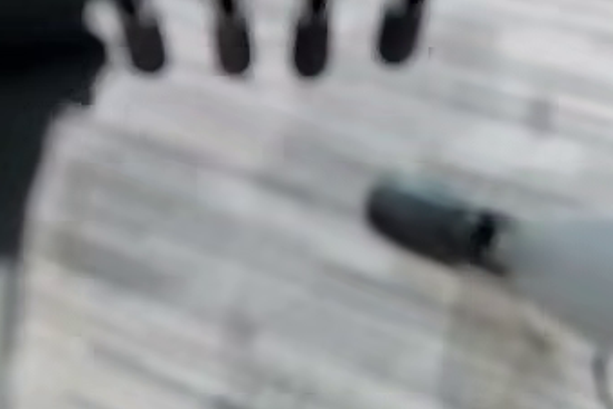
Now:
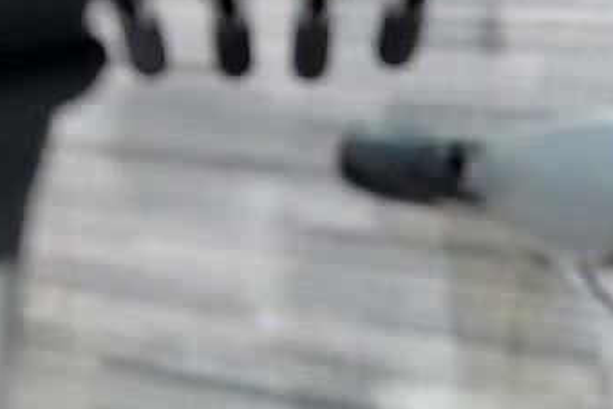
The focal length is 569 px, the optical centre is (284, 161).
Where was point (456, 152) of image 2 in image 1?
[486, 222]
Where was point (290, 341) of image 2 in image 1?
[282, 370]
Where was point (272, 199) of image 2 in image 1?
[294, 228]
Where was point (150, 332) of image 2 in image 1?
[148, 331]
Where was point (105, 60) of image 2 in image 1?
on the gripper
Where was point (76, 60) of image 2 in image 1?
on the gripper
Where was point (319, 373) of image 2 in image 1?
out of view
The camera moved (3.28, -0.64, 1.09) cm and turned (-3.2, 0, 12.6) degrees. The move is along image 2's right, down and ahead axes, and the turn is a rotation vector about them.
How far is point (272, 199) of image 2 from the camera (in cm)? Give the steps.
In image 1: (294, 228)
Lens distortion: small
Corrected for the turn = (294, 228) rotated by (3.2, 0, -12.6) degrees = (305, 192)
Disparity in x = 305 − 272 = 33 px
Pixels from centre = 305 − 284 = 21 px
Depth = (focal length × move right − pixels from centre × move ahead) / disparity = (569 × 3.28 − 21 × 1.09) / 33 = (1866.32 − 22.89) / 33 = 1843.43 / 33 = 55.9 cm
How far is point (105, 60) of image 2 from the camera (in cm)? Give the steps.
In image 1: it moves with the camera, so can't triangulate
Estimated depth ≈ 10.8 cm
